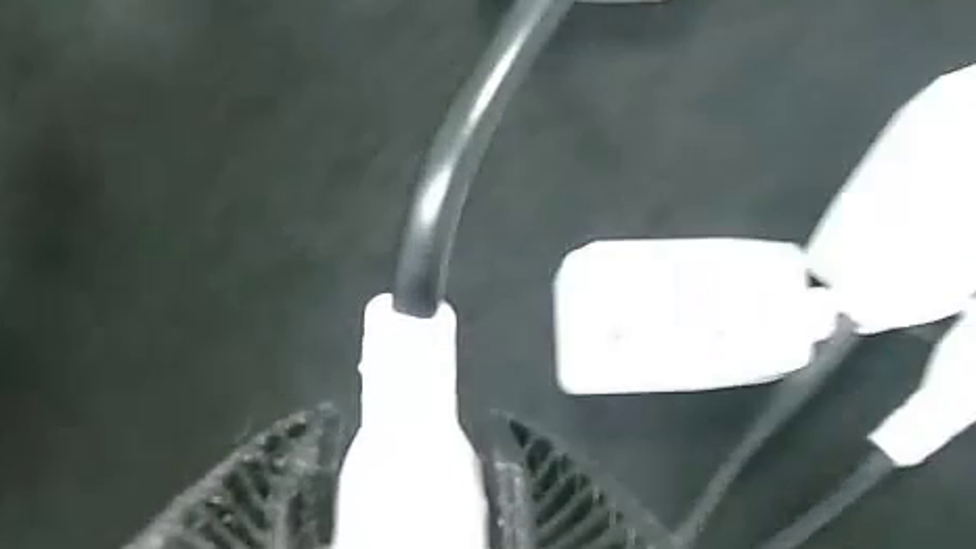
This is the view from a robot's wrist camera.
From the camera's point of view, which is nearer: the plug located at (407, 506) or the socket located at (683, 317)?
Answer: plug
